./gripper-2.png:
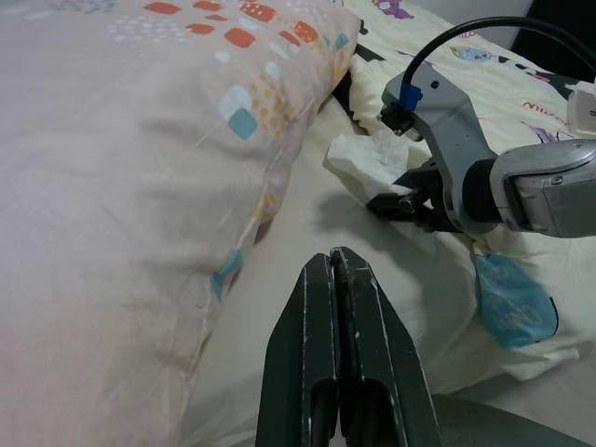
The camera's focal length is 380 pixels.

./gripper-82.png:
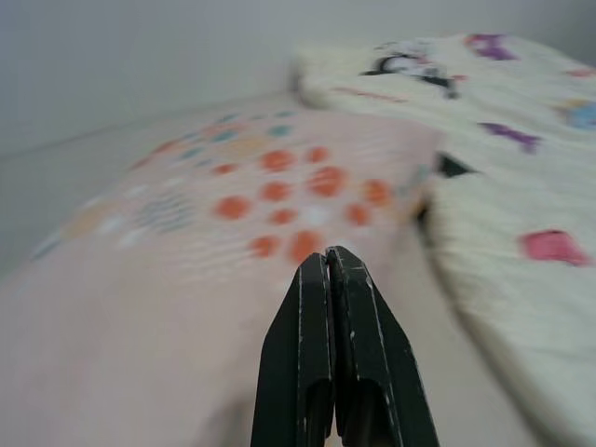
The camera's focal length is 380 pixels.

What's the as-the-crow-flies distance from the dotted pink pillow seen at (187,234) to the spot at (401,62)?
About 28.3 inches, straight-line.
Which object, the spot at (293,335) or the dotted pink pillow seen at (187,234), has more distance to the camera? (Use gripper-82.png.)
The dotted pink pillow seen at (187,234) is further.
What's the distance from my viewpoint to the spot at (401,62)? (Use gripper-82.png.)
The camera is 34.0 inches from the spot at (401,62).
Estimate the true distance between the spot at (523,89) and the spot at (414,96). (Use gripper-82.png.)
Approximately 9.7 inches.
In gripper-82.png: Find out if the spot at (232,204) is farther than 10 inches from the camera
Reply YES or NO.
YES
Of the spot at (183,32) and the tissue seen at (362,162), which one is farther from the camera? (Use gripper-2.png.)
I think the tissue seen at (362,162).
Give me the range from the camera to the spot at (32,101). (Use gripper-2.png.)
It's about 8.4 inches away.
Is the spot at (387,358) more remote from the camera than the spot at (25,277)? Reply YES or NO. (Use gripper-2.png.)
NO
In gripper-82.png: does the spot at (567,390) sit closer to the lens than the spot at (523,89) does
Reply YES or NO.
YES
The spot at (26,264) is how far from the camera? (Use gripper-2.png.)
Estimated at 6.0 inches.
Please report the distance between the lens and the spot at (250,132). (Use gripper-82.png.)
About 18.6 inches.
